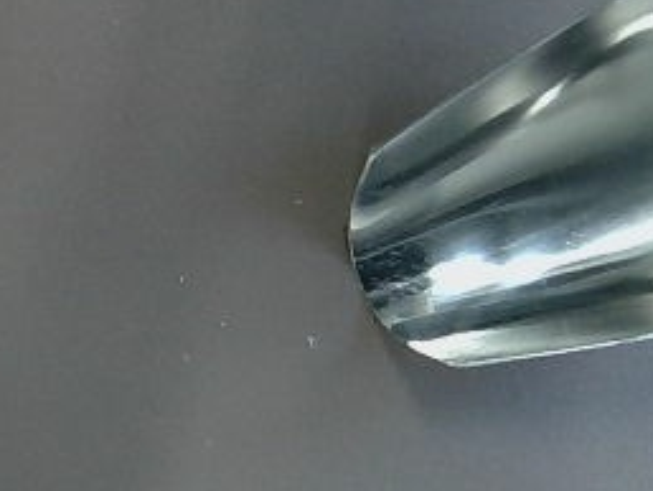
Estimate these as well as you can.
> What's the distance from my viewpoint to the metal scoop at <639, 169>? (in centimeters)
34.1 centimeters.
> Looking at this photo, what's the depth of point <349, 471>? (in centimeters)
35.6 centimeters.
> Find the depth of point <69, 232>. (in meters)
0.358 meters.
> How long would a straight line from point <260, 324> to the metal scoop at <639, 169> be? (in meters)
0.115 meters.
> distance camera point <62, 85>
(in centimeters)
36.4 centimeters.
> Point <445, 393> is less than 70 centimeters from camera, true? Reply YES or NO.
YES.
